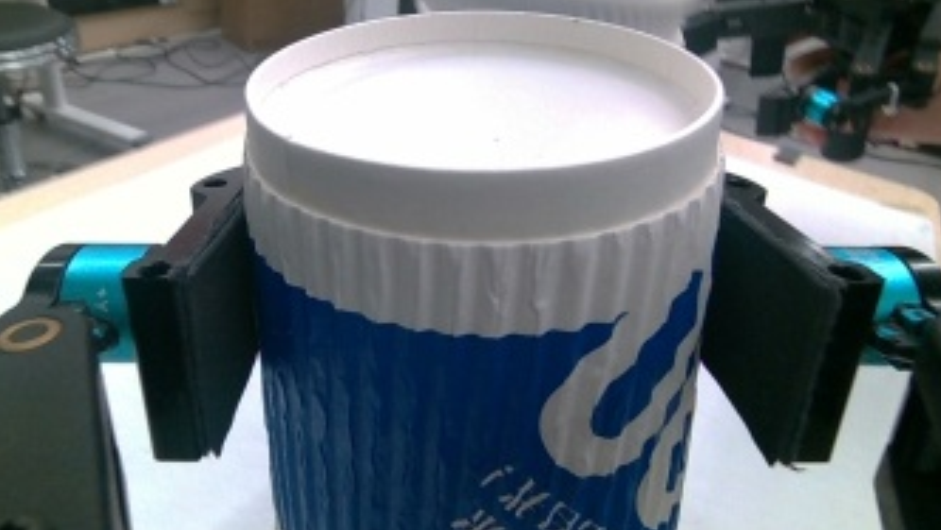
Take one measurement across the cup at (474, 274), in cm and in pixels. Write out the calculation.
Real size ≈ 5.9 cm
Endpoints: (259, 274), (710, 274)
Size in pixels = 710 − 259 = 451 px
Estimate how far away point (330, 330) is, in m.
0.07
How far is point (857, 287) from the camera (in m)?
0.07
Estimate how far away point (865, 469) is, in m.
0.29
